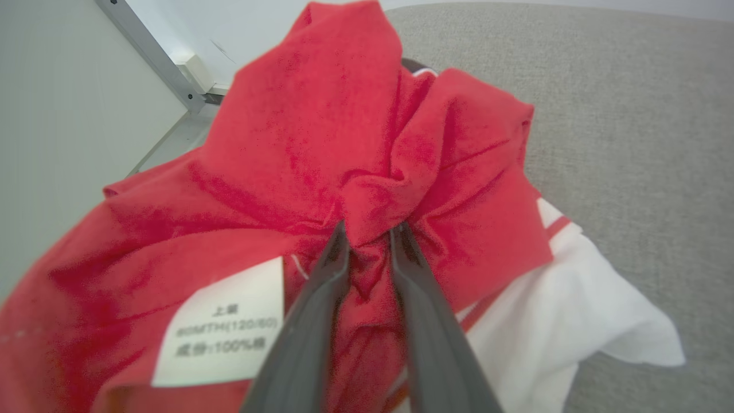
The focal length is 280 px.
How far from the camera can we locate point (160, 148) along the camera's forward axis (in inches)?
26.82

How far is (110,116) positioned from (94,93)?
0.163ft

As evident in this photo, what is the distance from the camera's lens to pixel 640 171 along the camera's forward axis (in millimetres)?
123

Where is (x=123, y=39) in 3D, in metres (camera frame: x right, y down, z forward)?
(-0.490, -0.361, 0.525)

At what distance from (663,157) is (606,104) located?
4.2cm

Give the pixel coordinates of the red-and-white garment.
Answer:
(299, 132)

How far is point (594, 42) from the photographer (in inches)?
7.24

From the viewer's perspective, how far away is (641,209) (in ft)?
0.374

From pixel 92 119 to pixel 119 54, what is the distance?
0.142 metres

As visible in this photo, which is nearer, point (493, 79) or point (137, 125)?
point (493, 79)

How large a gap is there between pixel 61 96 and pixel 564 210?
75.4 cm

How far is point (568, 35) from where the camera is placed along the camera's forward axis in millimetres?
192

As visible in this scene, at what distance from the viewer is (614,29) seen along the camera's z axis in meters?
0.189

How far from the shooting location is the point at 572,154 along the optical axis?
0.440 feet

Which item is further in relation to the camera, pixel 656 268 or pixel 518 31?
pixel 518 31

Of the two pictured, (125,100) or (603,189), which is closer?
(603,189)

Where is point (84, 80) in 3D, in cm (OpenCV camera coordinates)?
(-53.0, -26.2, 48.7)

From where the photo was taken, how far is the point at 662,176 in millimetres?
120
